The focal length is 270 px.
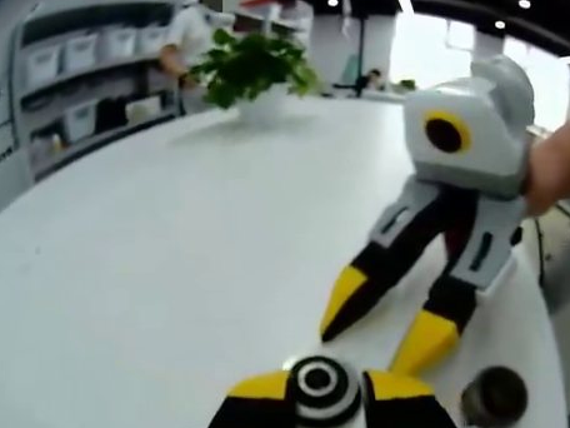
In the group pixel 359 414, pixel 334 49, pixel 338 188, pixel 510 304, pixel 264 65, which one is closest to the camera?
pixel 359 414

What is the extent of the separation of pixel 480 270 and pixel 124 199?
44.4 cm

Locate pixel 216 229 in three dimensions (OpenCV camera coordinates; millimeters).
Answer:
(-72, 15, 273)

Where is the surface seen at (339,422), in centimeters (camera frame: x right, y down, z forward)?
(2.4, 10.2, 10.0)

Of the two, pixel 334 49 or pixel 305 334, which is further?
pixel 334 49

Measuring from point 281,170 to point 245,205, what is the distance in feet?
0.390

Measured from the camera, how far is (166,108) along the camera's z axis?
2.406 m

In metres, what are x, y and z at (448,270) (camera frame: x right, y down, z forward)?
(0.084, 0.028, 0.118)

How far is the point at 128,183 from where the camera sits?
429 millimetres

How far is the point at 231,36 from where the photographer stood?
0.645m

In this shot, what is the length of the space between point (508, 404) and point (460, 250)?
9.3 centimetres

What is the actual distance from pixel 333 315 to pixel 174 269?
0.147 metres

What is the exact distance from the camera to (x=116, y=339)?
0.503 ft

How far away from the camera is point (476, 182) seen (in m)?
0.124

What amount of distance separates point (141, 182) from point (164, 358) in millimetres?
363

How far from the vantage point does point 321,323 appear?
0.152 m

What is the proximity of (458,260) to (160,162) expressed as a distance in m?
0.554

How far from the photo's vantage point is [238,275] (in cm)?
21.0

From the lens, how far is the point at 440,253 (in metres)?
0.219

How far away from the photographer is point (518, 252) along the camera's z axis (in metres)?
0.211

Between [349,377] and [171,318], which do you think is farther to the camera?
[171,318]

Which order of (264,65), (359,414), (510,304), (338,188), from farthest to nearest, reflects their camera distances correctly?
1. (264,65)
2. (338,188)
3. (510,304)
4. (359,414)

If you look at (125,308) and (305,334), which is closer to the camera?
(305,334)
